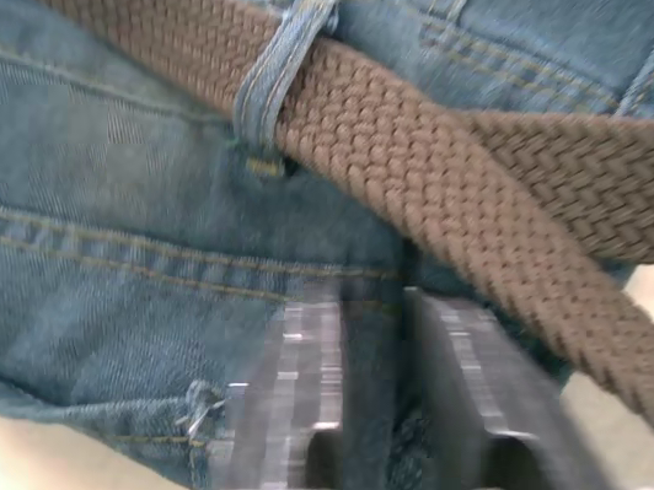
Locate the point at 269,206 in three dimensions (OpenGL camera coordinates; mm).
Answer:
(-13, 9, -112)

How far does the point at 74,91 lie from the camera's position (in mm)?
125

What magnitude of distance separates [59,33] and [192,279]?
77 mm

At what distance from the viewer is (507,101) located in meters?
0.112

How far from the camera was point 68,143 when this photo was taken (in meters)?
0.122

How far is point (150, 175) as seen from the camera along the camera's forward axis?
11.6 centimetres

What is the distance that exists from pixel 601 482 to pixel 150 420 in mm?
88

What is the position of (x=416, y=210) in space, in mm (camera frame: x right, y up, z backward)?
(18, 7, -94)

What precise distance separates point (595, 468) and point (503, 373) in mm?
15

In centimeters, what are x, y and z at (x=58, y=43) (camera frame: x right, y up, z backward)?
(-7.1, 5.3, -12.9)

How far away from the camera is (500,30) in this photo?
0.381ft

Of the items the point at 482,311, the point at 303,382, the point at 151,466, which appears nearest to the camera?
the point at 303,382

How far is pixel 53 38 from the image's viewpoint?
0.129 metres

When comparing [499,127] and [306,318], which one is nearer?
[306,318]

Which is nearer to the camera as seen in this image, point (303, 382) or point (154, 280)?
point (303, 382)

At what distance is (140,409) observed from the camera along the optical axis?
10.8 centimetres

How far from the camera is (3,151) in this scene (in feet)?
0.404

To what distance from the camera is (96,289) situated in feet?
0.373

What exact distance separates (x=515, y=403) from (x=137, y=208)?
3.65 inches

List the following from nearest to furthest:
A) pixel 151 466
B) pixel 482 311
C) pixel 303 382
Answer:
pixel 303 382
pixel 482 311
pixel 151 466

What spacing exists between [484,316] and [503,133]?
0.042 meters

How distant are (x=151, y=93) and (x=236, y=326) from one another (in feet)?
0.201
